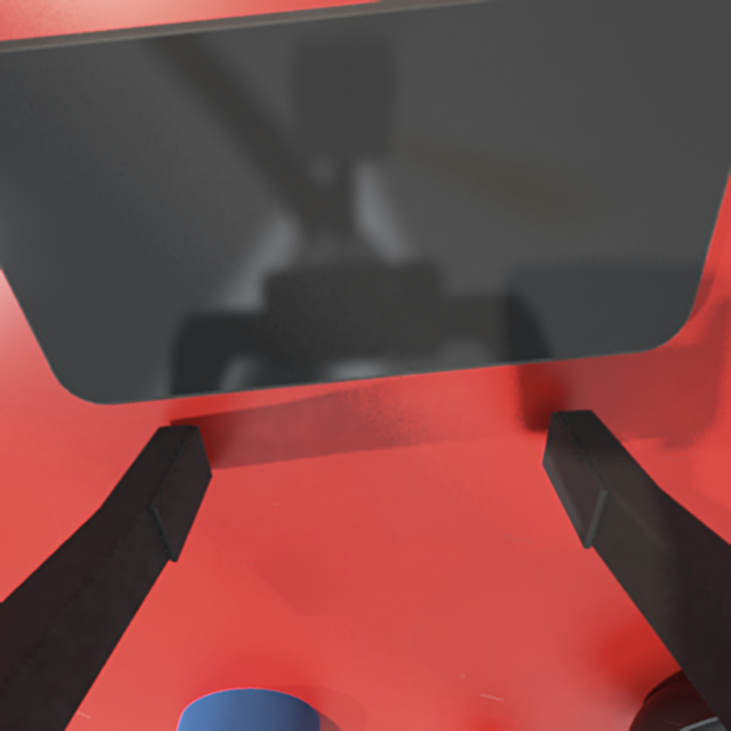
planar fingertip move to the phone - left: 0 cm and up: 7 cm
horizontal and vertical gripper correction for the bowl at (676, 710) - right: 12 cm and down: 13 cm
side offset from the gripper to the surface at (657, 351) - right: 8 cm
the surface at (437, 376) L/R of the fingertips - right
